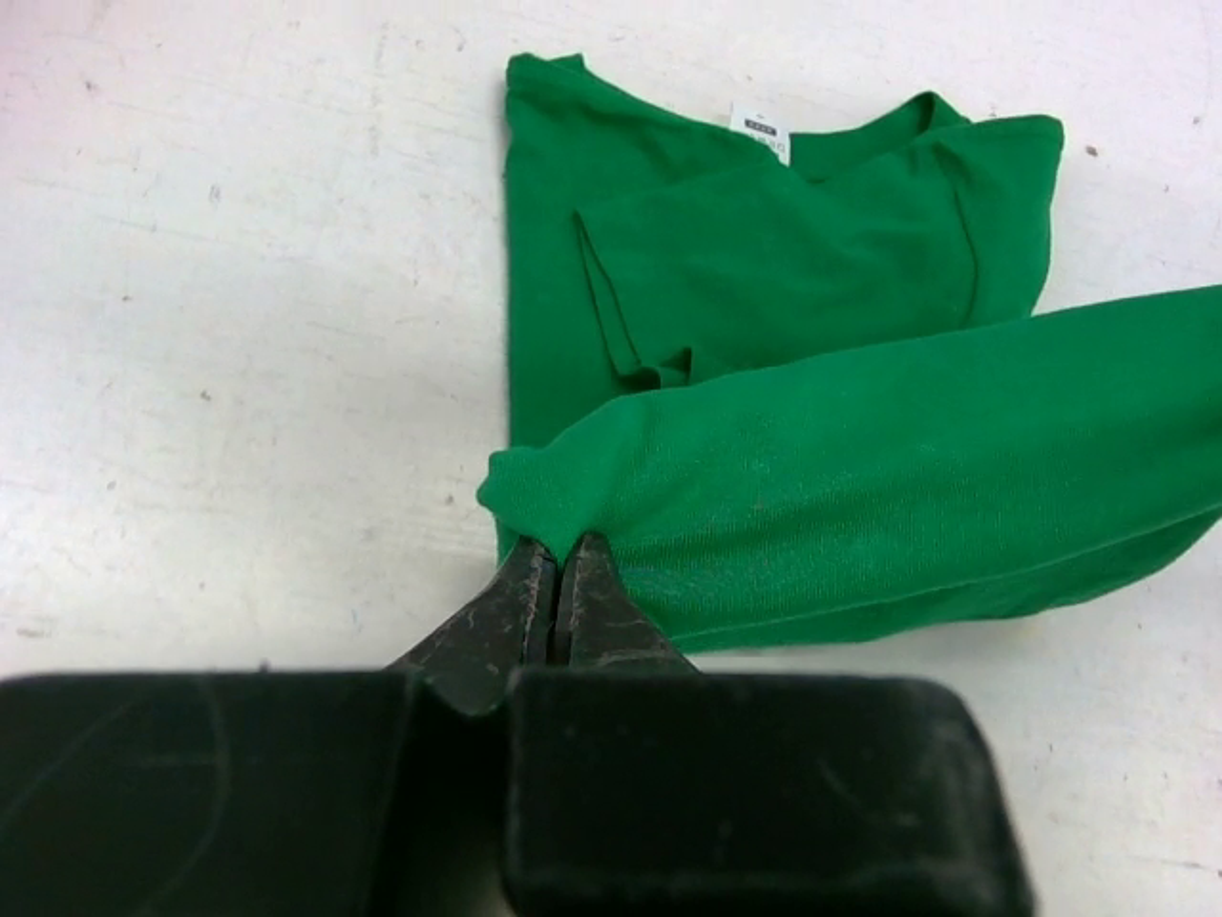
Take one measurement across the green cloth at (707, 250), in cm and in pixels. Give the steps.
Real span ≈ 23.5 cm
Edge pixels: (510, 250), (1047, 250)
Span in pixels = 1047 - 510 = 537 px
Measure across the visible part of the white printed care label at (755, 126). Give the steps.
Real span ≈ 3.1 cm
Edge pixels: (731, 111), (789, 148)
Span in pixels = √((789 - 731)² + (148 - 111)²) = 69 px
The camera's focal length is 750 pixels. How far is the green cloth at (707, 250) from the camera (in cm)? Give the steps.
Depth = focal length · real span / span in pixels = 750 · 23.5 / 537 = 32.8 cm
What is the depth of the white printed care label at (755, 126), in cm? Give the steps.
Depth = focal length · real span / span in pixels = 750 · 3.1 / 69 = 33.7 cm
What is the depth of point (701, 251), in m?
0.312
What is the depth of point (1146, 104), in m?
0.387
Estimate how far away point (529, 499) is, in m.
0.141
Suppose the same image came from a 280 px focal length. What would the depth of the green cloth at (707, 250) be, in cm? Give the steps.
Depth = focal length · real span / span in pixels = 280 · 23.5 / 537 = 12.3 cm
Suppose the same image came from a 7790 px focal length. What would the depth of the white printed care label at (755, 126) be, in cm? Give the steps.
Depth = focal length · real span / span in pixels = 7790 · 3.1 / 69 = 350.0 cm
